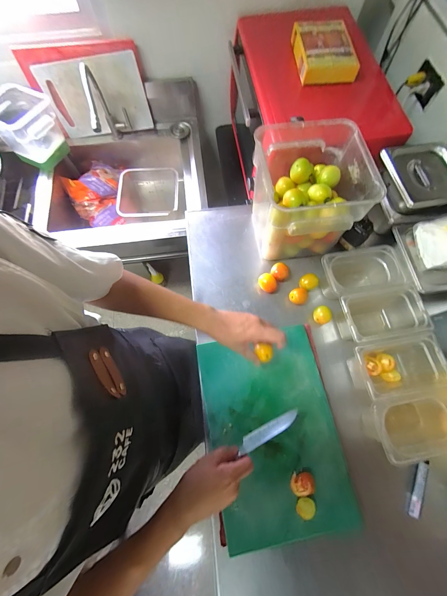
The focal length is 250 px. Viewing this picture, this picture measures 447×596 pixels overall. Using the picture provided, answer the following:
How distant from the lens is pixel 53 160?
3.177 ft

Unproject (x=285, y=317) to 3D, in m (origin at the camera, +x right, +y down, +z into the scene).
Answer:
(0.160, 0.051, 0.632)

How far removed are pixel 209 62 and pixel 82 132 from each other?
62.6cm

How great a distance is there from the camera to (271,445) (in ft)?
1.661

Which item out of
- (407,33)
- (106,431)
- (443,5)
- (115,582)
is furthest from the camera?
(407,33)

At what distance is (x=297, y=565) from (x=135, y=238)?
93.3 centimetres

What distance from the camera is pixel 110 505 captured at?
11.54 inches

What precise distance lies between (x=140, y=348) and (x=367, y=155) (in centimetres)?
59.4

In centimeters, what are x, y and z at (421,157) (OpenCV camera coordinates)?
(47.5, -33.6, 58.8)

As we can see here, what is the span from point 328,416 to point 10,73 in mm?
1429

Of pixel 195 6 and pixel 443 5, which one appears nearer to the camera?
pixel 443 5

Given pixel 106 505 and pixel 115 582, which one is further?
pixel 115 582

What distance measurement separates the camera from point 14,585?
7.36 inches

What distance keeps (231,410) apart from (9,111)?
4.317 ft

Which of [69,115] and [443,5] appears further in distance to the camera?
[69,115]

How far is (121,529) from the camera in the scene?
0.337m

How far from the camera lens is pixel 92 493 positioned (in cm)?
25.9

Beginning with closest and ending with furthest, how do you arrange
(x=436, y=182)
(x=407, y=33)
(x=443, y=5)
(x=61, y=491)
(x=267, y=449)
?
(x=61, y=491) → (x=267, y=449) → (x=436, y=182) → (x=443, y=5) → (x=407, y=33)

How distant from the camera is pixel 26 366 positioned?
0.735 ft

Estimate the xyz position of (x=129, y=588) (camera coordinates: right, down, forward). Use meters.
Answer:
(-0.122, 0.377, 0.318)

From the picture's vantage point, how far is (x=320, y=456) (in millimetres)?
492

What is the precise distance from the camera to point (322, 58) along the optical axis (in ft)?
2.095

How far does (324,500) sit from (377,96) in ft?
4.142
